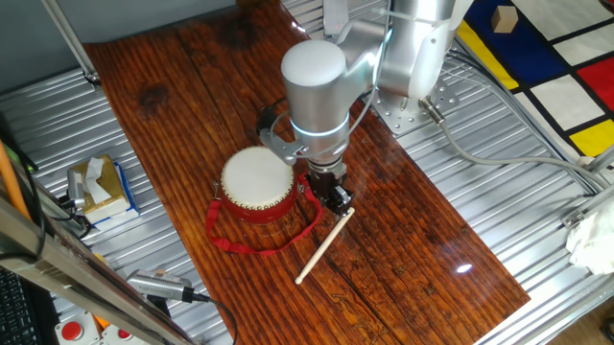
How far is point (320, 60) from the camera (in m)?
0.602
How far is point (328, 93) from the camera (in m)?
0.648
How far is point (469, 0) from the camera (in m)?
0.912
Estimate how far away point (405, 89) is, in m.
0.689
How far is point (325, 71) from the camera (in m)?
0.614
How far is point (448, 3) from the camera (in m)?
0.634
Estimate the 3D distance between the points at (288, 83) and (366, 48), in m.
0.131
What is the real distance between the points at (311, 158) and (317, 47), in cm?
22.5
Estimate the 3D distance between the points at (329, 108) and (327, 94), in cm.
3.0
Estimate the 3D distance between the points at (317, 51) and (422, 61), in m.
0.167
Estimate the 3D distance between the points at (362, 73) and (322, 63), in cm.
10.0
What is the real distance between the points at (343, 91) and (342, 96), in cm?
0.8
